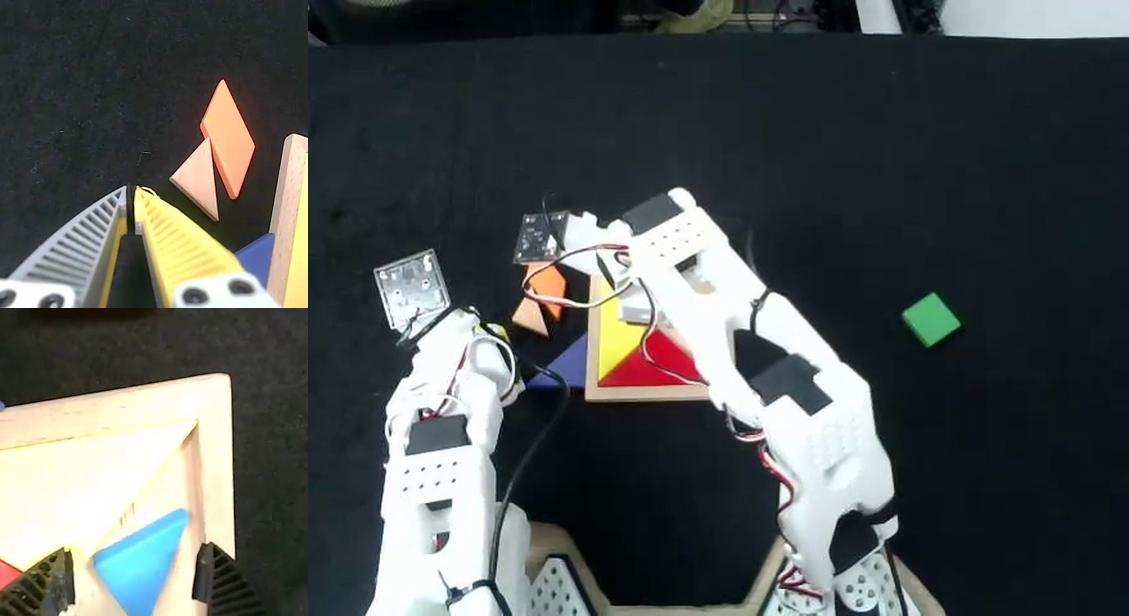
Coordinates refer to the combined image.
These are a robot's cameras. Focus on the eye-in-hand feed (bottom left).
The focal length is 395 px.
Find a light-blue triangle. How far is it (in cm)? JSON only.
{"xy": [141, 565], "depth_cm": 13.7}
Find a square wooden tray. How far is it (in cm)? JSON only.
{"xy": [95, 404], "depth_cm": 11.5}
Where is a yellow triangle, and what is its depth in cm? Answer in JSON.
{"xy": [30, 492], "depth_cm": 12.4}
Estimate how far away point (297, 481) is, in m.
0.141
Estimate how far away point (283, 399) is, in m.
0.129
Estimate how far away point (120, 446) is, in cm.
12.1
